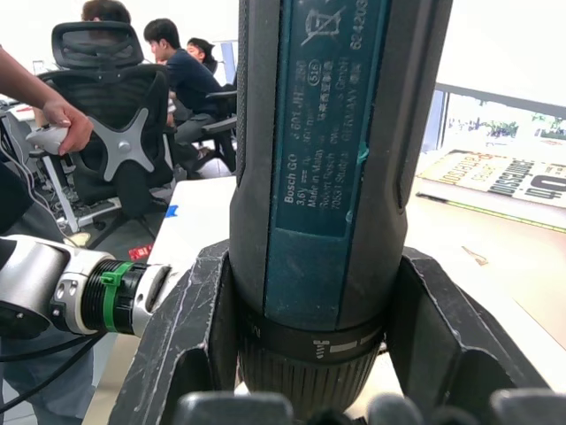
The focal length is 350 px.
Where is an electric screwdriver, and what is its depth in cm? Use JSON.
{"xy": [337, 74], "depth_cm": 5.6}
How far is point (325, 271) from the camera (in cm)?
6.4
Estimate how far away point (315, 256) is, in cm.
6.3
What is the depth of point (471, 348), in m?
0.057
